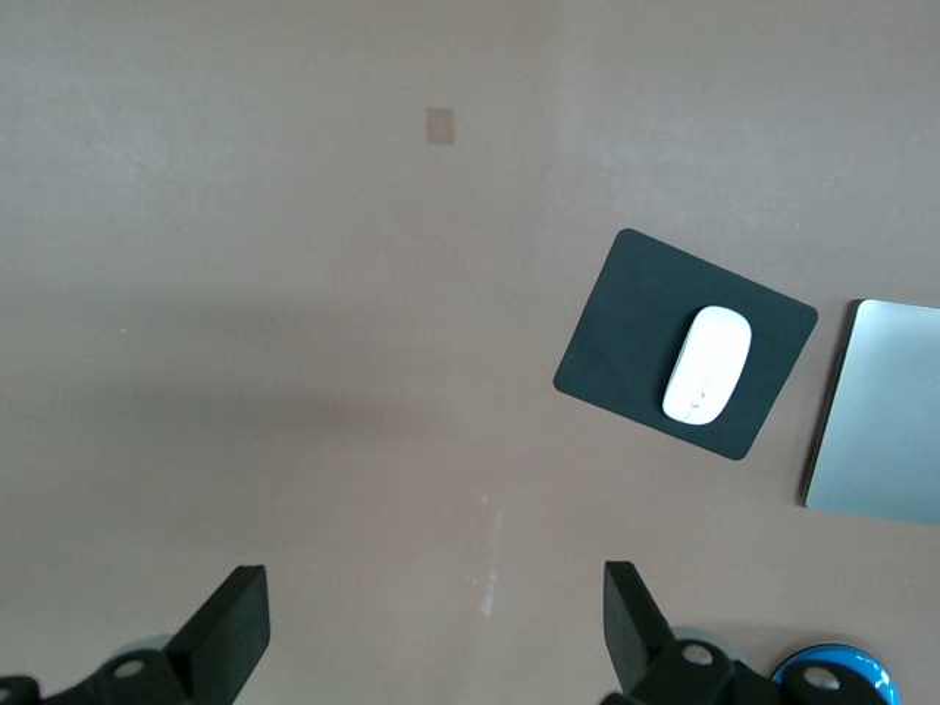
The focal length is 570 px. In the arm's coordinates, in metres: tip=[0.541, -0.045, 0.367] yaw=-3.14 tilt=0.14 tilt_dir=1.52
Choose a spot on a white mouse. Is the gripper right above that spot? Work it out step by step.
White mouse: at (707, 363)
Where the gripper would land: (465, 335)
Gap right in the image: about 0.218 m
Gap up in the image: about -0.026 m
Image right, in the arm's axes = (cos(yaw), sin(yaw)) = (cos(-3.14), sin(-3.14)) = (-1.000, -0.002)
Image up, in the arm's axes = (-sin(yaw), cos(yaw)) = (0.002, -1.000)
Move = gap right * image right + gap up * image up = 0.218 * (-1.000, -0.002) + (-0.026) * (0.002, -1.000) = (-0.218, 0.026) m
Target = tip + move = (0.541, -0.045) + (-0.218, 0.026) = (0.323, -0.019) m
Distance to move = sqrt((-0.218)^2 + 0.026^2) = 0.220 m
Lined up (within 0.02 m)? 0.220 >= 0.02, so no
